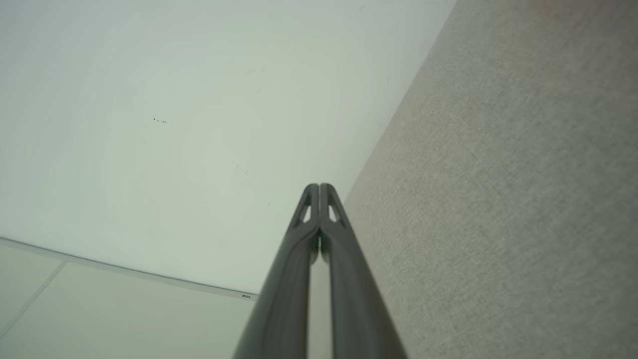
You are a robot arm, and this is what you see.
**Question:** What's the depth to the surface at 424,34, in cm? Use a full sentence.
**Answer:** From the lens, the surface at 424,34 is about 51.4 cm away.

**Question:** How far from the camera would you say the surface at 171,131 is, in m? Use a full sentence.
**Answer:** The surface at 171,131 is at a depth of 0.682 m.

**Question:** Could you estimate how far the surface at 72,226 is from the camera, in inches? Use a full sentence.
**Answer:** The distance from the camera to the surface at 72,226 is 35.2 in.

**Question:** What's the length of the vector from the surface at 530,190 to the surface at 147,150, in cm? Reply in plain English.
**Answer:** Straight-line distance, the surface at 530,190 to the surface at 147,150: 87.0 cm.

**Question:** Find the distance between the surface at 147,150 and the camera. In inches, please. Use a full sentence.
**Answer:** The range from the camera to the surface at 147,150 is 28.6 in.

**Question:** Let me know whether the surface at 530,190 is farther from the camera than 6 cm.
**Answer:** yes

